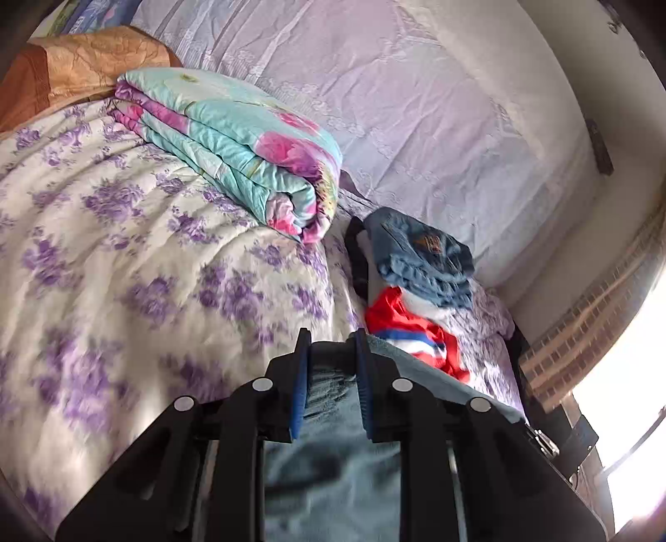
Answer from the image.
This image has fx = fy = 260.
> I need to know: is pixel 319,287 nearer the camera than pixel 256,103 is? Yes or no?
yes
> What's the distance to pixel 162,137 from the camera position?
27.2 cm
> From where the camera sits, does pixel 164,338 lie nearer than pixel 304,54? Yes or no?
yes
> Determine whether pixel 394,242 is positioned at a distance of less than 90 cm from the camera. Yes or no?
yes
> How far does the camera sit from pixel 437,339?
43.3 cm
